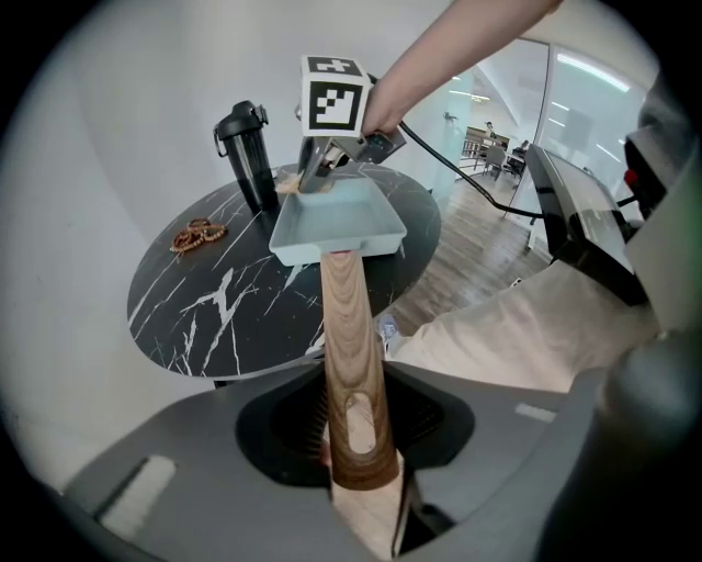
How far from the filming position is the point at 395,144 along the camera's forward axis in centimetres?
19.7

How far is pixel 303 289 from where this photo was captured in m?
0.18

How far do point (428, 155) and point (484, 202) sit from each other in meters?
1.25

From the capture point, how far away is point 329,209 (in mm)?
298

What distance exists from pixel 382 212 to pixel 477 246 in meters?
1.55

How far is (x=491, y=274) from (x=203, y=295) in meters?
1.60

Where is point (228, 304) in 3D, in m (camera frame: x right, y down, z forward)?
(-0.148, 0.029, 0.174)

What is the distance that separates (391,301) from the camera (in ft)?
0.55

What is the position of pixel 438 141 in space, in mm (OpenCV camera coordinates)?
(931, -1489, 1327)

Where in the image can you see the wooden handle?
(349,328)

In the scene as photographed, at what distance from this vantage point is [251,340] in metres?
0.15

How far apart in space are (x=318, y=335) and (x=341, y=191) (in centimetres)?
27.3

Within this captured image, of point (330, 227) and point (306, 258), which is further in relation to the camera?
point (330, 227)

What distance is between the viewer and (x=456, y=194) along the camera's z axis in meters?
2.02

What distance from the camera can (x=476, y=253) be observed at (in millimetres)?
1240

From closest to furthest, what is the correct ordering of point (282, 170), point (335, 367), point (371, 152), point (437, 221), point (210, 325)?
point (335, 367) → point (210, 325) → point (371, 152) → point (437, 221) → point (282, 170)

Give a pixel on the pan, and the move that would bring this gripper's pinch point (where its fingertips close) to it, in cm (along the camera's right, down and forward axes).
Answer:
[336,225], offset (-3.2, -14.3, 15.0)

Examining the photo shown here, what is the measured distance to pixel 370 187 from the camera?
0.29m

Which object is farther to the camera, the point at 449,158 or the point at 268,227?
the point at 449,158
